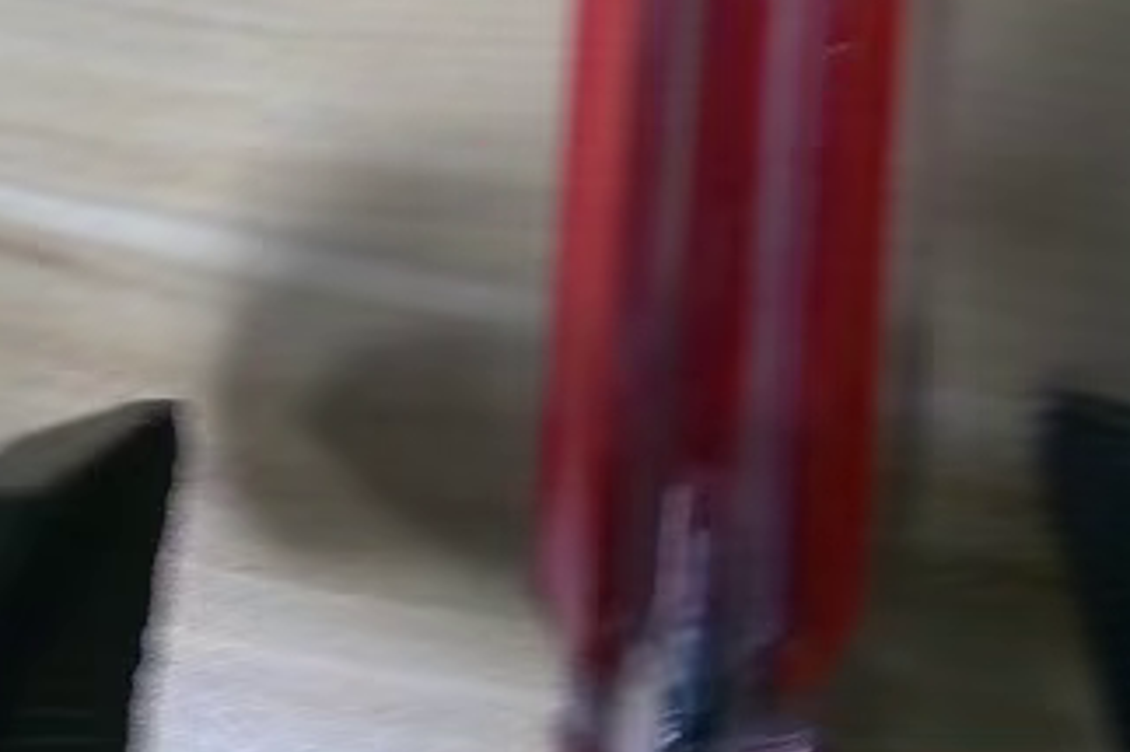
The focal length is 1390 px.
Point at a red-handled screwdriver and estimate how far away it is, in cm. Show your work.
Pixel: (725, 281)
Opposite edges: (543, 423), (874, 448)
Apparent span = √((874 − 543)² + (448 − 423)²) = 332 px
Actual span ≈ 2.3 cm
Distance from the camera = focal length × actual span ÷ apparent span = 1390 × 2.3 ÷ 332 = 9.6 cm
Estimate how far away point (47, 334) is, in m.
0.118
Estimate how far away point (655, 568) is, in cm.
9.2
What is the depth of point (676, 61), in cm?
9.4
